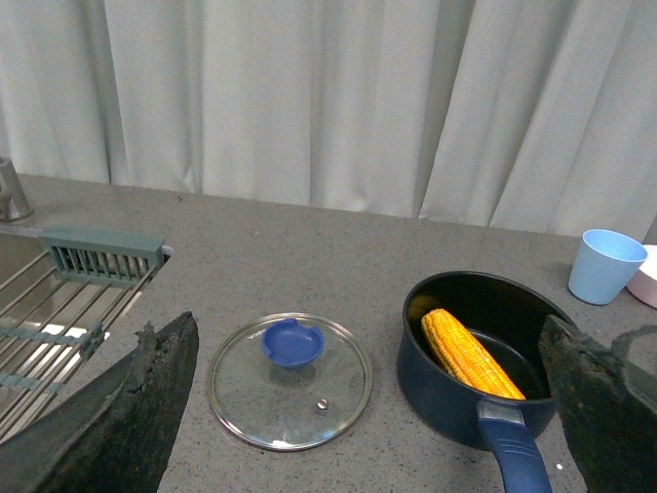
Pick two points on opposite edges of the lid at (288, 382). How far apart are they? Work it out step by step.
True span ≈ 16.4 cm
Opposite edges: (208, 382), (372, 382)
Span in pixels = 372 − 208 = 164 px
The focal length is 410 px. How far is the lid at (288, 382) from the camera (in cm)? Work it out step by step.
Depth = focal length × true span ÷ span in pixels = 410 × 16.4 ÷ 164 = 41.0 cm
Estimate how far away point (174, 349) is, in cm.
8.3
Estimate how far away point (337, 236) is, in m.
0.661
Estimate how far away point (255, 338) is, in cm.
46.4
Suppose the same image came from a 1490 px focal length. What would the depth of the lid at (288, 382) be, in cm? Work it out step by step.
Depth = focal length × true span ÷ span in pixels = 1490 × 16.4 ÷ 164 = 149.0 cm
